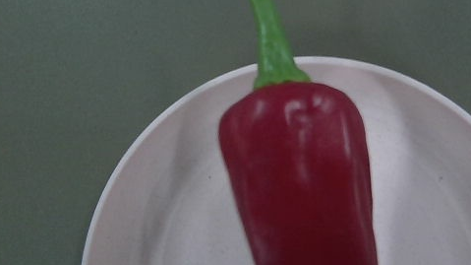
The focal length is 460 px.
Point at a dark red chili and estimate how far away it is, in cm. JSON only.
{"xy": [292, 139], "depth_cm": 13.1}
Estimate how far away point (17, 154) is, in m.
0.242
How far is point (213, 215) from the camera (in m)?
0.219
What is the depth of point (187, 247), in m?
0.219
